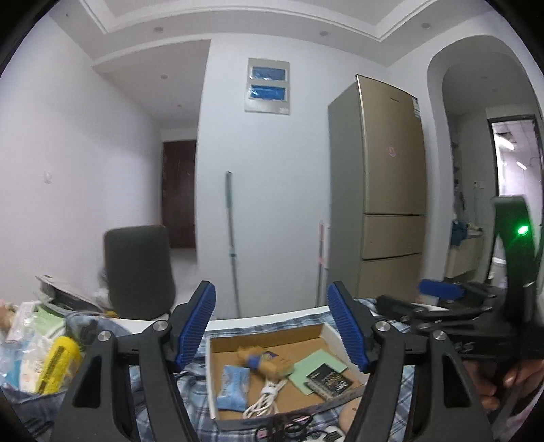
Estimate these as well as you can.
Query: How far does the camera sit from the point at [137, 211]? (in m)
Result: 2.728 meters
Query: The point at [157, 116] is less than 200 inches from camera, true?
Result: yes
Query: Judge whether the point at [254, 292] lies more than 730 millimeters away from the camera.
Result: yes
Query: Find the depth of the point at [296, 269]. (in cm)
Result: 153.0 centimeters
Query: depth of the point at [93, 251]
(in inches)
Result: 62.8 inches
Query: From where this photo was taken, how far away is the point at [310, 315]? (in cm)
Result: 51.1 centimeters
